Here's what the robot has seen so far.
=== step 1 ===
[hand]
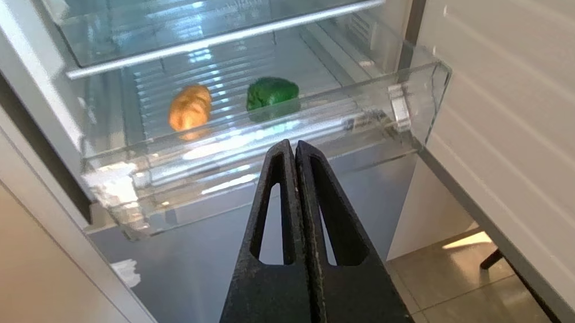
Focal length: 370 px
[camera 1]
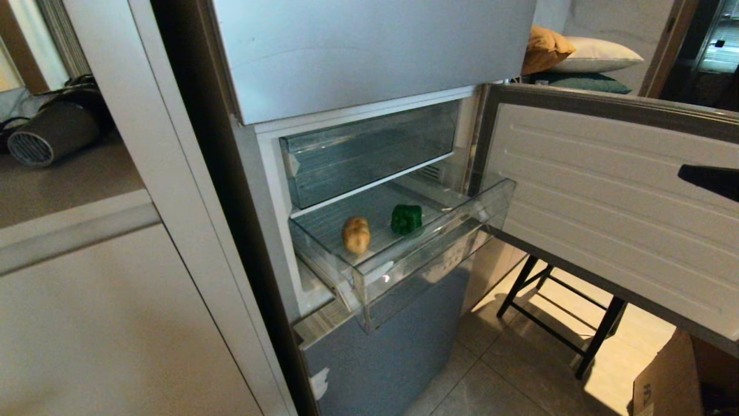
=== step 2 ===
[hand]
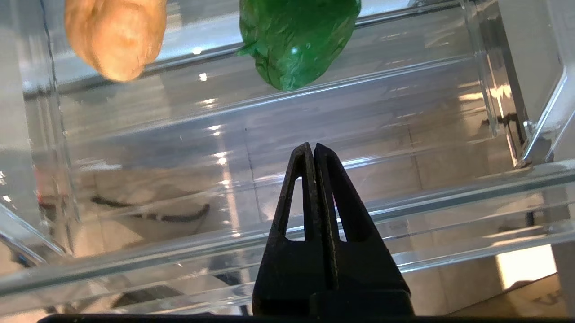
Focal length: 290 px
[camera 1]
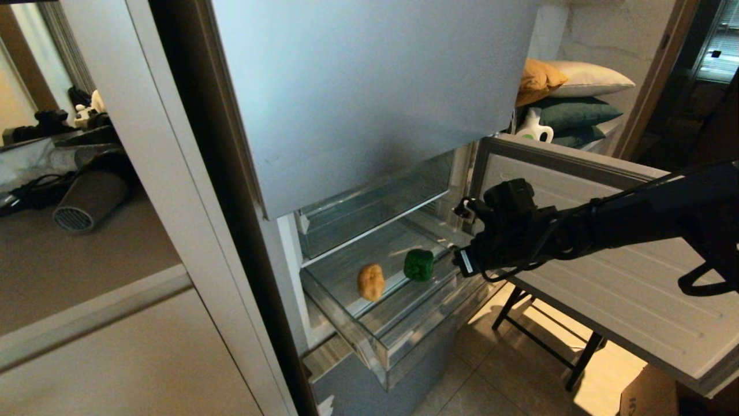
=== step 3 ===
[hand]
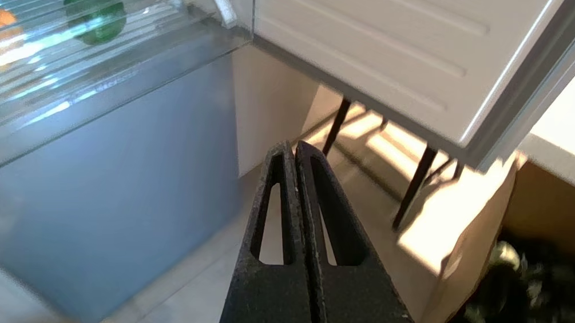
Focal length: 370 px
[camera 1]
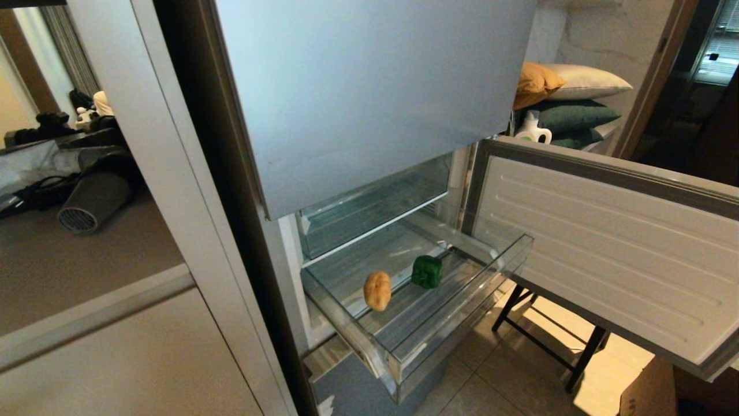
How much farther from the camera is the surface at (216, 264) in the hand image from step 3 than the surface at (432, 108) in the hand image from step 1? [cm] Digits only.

67.1

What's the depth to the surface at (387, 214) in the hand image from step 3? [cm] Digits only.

138.8

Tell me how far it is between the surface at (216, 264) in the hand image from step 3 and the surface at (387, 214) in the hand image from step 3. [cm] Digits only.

64.5

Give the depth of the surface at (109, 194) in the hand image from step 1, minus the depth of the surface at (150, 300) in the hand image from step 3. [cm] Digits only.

-73.3

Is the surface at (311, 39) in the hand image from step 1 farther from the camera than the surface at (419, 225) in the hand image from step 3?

no

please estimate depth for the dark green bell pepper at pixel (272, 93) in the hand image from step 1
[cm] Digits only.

61.4

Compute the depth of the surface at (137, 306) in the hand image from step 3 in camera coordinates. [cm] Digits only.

115.5

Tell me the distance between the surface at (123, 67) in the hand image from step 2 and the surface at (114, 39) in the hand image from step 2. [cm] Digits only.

2.1

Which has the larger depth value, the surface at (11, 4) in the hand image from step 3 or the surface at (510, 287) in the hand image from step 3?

surface at (510, 287) in the hand image from step 3

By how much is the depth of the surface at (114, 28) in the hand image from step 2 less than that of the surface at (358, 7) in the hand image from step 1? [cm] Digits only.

38.4

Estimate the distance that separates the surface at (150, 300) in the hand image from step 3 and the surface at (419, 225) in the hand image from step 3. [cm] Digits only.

96.5

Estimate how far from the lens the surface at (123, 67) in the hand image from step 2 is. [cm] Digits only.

23.5

